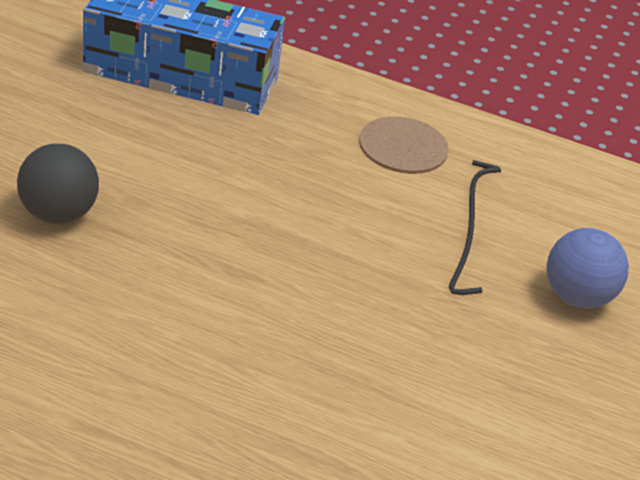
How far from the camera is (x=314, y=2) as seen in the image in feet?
8.994

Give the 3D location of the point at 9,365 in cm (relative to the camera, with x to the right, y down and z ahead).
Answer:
(-22.8, 9.2, 91.0)

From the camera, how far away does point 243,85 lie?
1170mm

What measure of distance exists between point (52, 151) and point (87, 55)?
0.220 metres

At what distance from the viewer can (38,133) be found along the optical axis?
112.4 cm

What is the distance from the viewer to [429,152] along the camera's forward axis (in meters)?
1.171

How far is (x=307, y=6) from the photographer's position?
107.25 inches

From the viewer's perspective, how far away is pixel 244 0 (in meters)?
2.710

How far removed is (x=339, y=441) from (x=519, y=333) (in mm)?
197

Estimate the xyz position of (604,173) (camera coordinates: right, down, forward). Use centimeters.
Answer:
(27.3, -6.4, 118.7)

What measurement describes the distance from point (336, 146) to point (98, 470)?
1.431ft

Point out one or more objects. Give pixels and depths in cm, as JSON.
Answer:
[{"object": "box", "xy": [186, 48], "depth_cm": 116.0}]

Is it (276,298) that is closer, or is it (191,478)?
(191,478)

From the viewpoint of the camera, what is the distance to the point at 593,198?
3.789ft

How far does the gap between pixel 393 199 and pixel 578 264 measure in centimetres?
19.5

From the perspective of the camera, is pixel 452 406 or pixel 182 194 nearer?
pixel 452 406

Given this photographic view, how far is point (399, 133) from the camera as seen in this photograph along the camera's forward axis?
3.898ft

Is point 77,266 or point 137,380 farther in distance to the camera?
point 77,266
